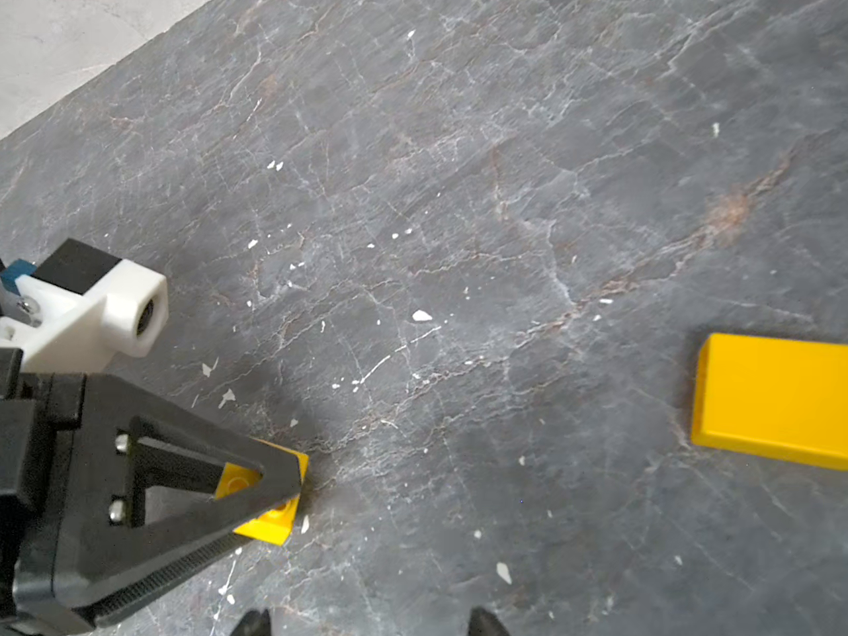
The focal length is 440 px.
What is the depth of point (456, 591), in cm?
16.5
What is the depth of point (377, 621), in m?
0.173
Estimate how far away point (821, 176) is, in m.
0.159
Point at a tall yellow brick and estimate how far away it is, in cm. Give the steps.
Position in the image: (790, 397)
Edge pixels: (789, 461), (800, 341)
Apparent size = sqrt((800 - 789)^2 + (461 - 341)^2) = 121 px
Real size: about 3.4 cm
Depth = focal length * real size / apparent size = 440 * 3.4 / 121 = 12.4 cm
